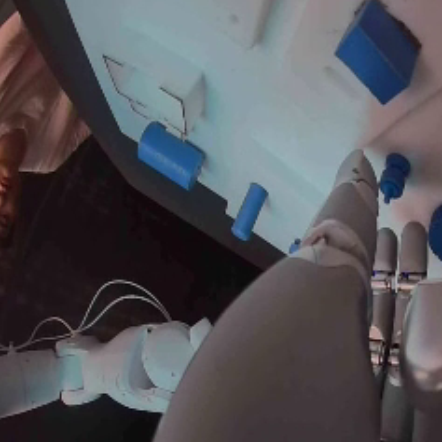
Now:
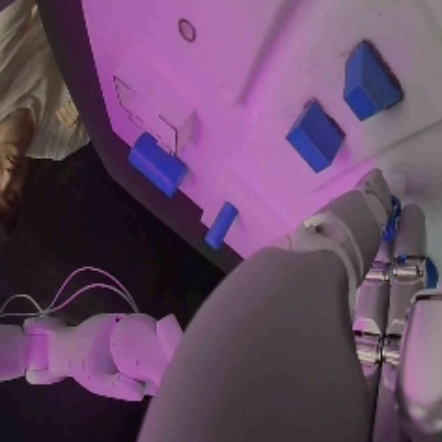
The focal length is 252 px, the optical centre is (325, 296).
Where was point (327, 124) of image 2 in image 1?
[395, 29]
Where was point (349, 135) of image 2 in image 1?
[427, 45]
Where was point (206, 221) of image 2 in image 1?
[231, 211]
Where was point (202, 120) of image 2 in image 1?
[212, 85]
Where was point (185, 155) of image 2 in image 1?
[198, 137]
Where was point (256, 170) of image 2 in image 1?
[287, 133]
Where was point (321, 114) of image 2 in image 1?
[385, 16]
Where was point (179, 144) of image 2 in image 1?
[189, 122]
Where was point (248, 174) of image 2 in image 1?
[277, 141]
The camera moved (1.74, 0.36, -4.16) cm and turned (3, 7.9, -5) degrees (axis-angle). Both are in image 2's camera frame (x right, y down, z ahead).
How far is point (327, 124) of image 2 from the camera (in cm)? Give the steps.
Same point in image 1: (395, 29)
Lens distortion: too large to triangulate
Depth by eye ≈ 10.5 cm
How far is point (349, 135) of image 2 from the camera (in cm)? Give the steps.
Same point in image 1: (427, 45)
Lens distortion: too large to triangulate
Depth by eye ≈ 11.0 cm
